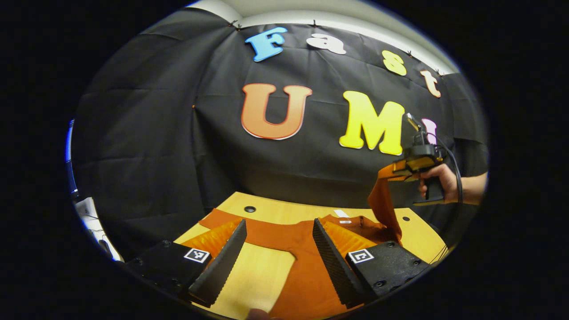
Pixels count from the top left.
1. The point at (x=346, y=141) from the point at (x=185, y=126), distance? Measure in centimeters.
72.9 cm
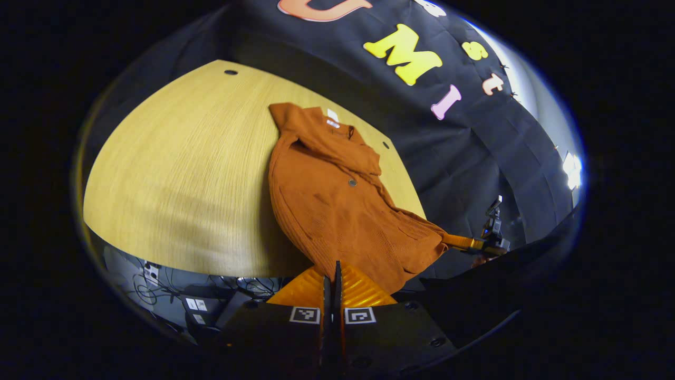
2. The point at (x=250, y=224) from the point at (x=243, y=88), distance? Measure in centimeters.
44.9 cm
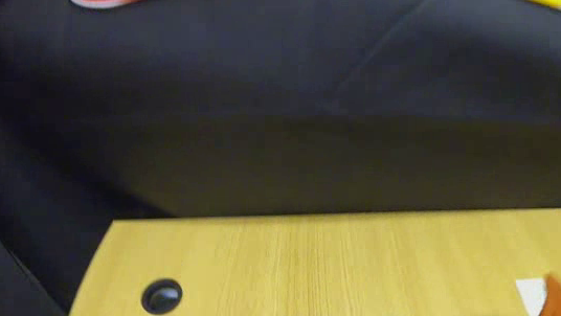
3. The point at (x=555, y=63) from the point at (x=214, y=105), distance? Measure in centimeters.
37.1 cm
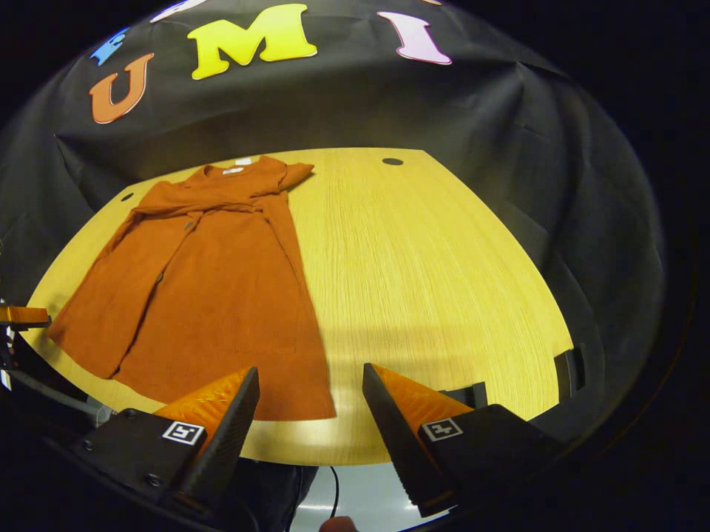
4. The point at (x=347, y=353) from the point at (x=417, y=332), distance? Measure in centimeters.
7.4 cm
